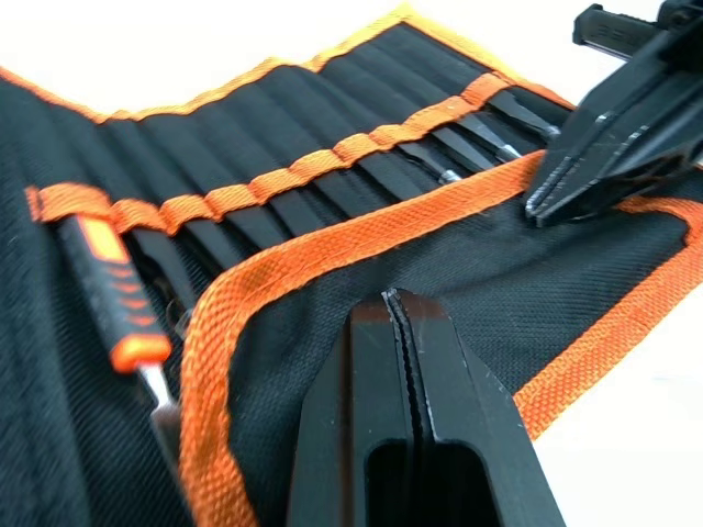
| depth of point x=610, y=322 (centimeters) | 9.9 |
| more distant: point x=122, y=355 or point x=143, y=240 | point x=143, y=240 |
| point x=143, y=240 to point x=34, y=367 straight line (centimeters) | 3.7 |
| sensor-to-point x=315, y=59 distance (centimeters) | 18.0 |
